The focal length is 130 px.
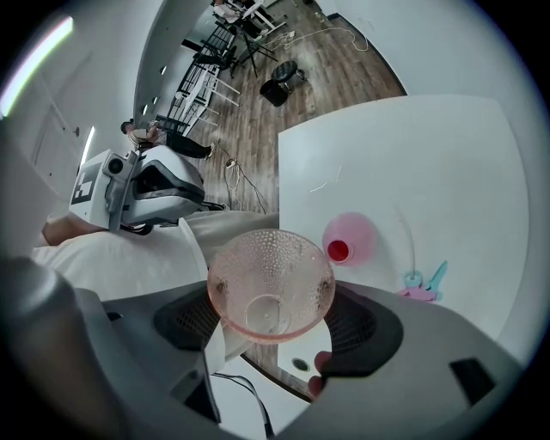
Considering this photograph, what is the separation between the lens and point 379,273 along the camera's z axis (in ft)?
0.639

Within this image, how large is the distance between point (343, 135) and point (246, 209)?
153.3 centimetres

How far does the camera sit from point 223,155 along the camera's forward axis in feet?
6.957

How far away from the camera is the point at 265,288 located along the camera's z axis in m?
0.096

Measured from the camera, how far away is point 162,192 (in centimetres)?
8.4

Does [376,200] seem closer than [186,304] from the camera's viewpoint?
No

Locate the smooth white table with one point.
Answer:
[430,155]

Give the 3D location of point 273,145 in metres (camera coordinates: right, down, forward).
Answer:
(0.013, -0.845, 1.380)

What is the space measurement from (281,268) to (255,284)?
0.024 meters

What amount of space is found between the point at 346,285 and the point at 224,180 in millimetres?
2250

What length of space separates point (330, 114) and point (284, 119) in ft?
4.458

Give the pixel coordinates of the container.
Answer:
(348, 241)

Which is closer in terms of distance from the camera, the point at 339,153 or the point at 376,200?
the point at 376,200

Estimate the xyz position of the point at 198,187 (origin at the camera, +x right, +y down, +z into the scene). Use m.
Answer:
(-0.057, -0.025, 0.093)

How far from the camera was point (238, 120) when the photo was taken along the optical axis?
1.859 metres

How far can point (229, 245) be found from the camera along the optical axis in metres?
0.080

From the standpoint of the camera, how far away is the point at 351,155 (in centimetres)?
22.9

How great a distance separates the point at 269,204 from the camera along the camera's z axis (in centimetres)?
142.2

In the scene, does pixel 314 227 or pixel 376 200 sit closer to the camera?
pixel 376 200
